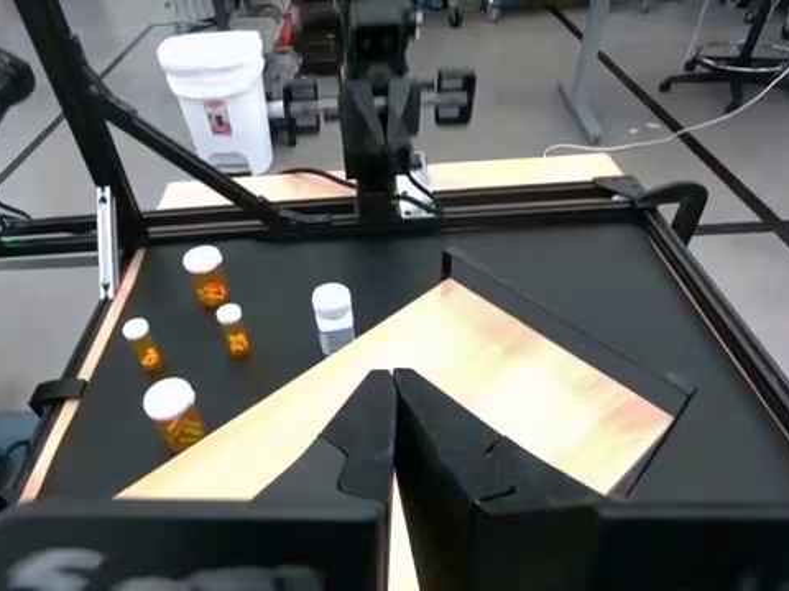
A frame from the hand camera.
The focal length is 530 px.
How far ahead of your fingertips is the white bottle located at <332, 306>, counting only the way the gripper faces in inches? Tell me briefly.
15.9 inches.
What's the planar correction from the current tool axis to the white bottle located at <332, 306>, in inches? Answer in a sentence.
Shift 0.6 inches to the left and 5.6 inches down.
